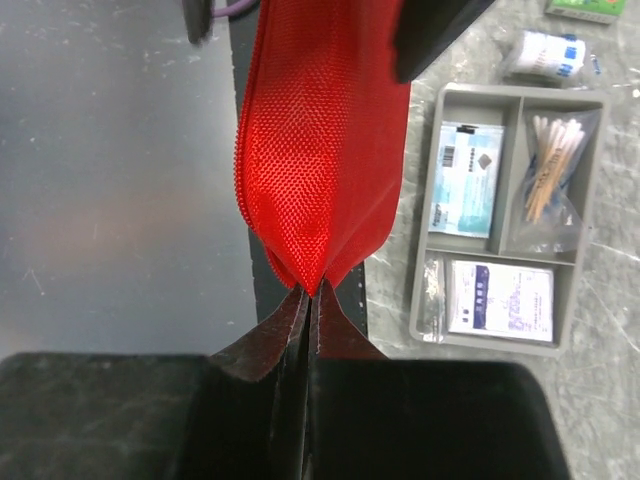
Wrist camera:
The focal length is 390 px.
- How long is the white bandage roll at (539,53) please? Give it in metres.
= 0.057
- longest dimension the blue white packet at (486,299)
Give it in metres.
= 0.095
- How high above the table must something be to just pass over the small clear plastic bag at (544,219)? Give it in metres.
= 0.033
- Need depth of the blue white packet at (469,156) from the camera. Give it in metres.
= 0.371
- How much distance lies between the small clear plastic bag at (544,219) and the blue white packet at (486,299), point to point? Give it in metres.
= 0.093
